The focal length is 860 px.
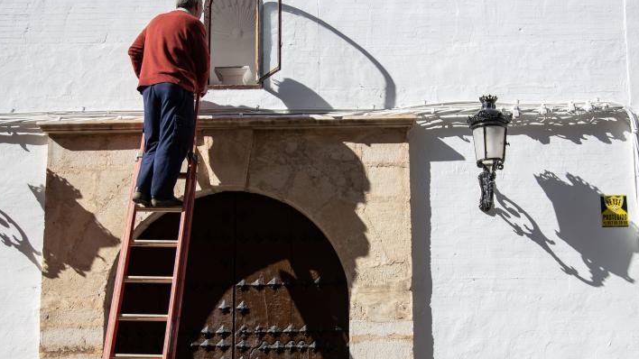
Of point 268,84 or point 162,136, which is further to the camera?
point 268,84

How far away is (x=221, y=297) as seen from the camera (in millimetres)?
4999

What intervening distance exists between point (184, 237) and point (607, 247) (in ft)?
7.84

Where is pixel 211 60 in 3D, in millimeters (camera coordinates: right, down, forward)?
(-669, -737, 5341)

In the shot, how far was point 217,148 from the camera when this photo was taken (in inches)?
198

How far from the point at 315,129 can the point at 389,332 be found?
1.25m

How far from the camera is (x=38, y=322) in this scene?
494 centimetres

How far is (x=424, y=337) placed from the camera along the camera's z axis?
486 centimetres

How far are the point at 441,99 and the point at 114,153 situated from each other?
77.0 inches

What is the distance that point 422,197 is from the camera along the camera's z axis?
4991mm

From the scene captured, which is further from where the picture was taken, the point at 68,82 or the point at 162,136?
the point at 68,82

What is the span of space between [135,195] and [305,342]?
52.1 inches

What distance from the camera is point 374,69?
5.13 metres

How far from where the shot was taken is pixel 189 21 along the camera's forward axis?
4.53m

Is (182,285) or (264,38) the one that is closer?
(182,285)

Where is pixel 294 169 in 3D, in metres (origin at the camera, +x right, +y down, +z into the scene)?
(-0.14, -0.06, 5.02)

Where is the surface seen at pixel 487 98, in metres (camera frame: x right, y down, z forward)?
(0.95, -0.46, 4.80)

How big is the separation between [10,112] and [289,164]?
1.69m

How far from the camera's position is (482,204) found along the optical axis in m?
4.85

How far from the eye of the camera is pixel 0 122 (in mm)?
5120

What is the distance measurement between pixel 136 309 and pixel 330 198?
50.8 inches
